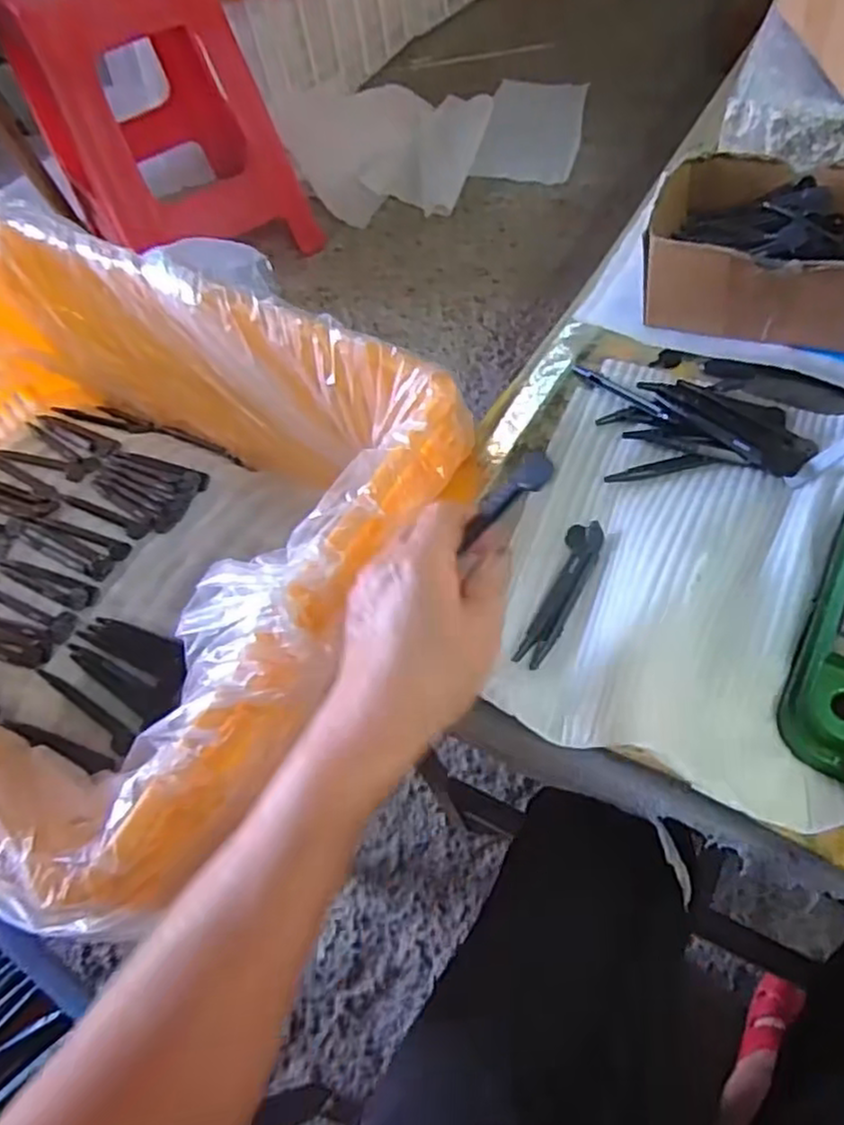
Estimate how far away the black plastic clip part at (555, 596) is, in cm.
40.9
